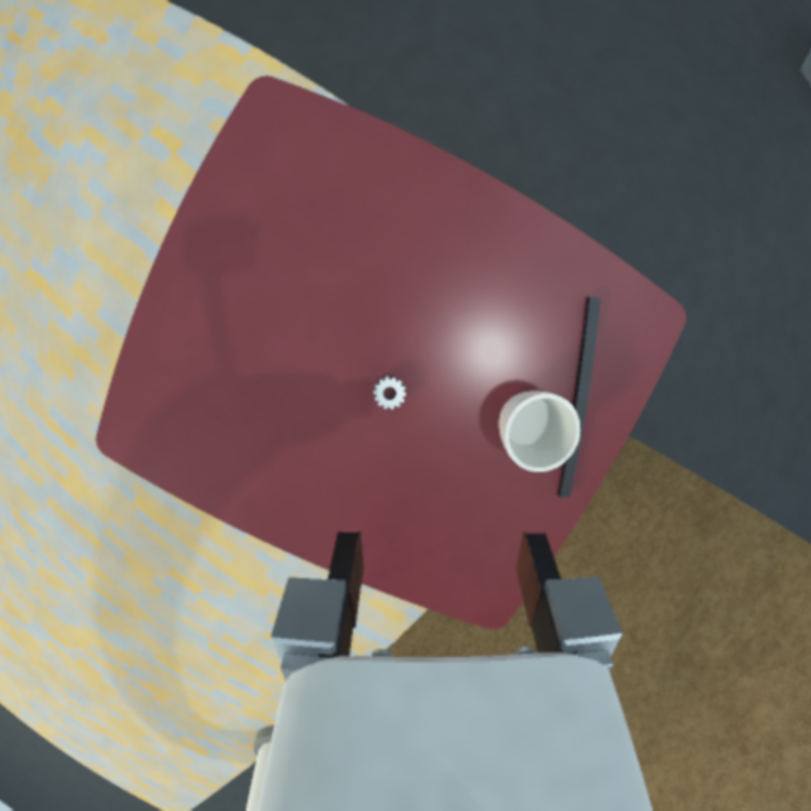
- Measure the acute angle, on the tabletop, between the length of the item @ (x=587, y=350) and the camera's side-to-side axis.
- About 85°.
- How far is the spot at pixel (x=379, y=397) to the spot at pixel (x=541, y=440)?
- About 14.1 cm.
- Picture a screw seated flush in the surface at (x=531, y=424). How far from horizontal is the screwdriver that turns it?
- About 90°.
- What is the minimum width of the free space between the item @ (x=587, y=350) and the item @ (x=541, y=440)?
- About 1.5 cm.
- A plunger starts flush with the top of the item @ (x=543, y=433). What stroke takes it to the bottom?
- About 4.2 cm.
